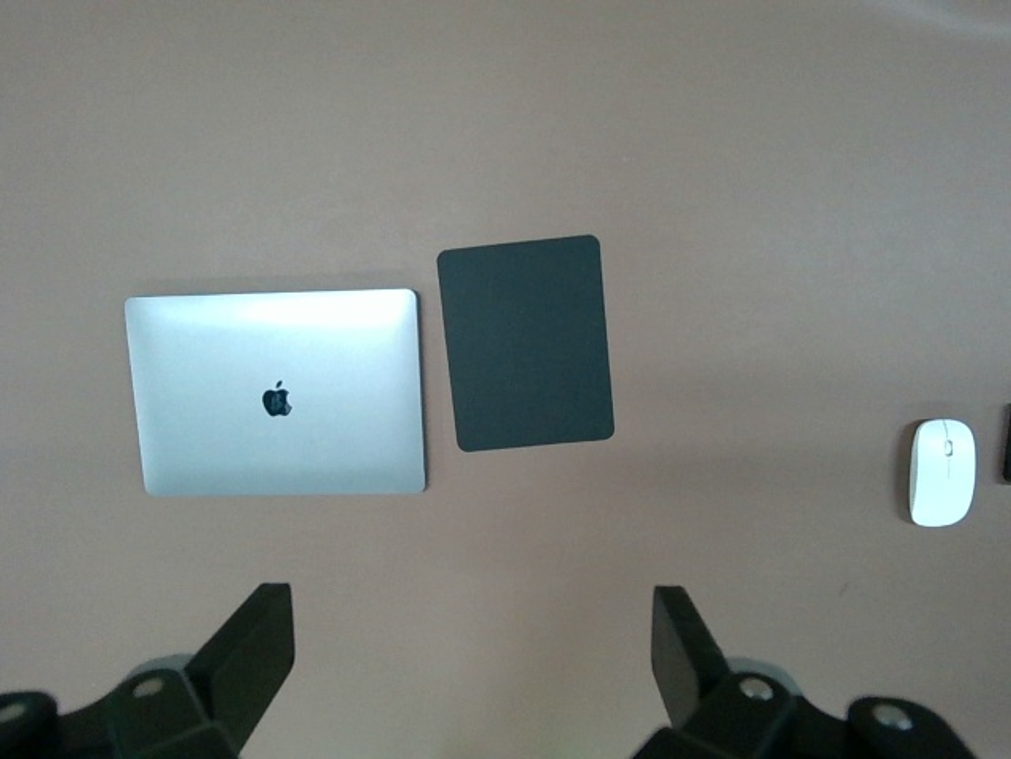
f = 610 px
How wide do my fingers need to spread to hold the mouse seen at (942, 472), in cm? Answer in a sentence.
The estimated width of the mouse seen at (942, 472) is 6.3 centimeters.
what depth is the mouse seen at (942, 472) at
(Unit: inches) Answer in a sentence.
The depth of the mouse seen at (942, 472) is 24.0 inches.
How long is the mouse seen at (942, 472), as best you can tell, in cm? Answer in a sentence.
The longest side of the mouse seen at (942, 472) is approximately 11.2 centimeters.
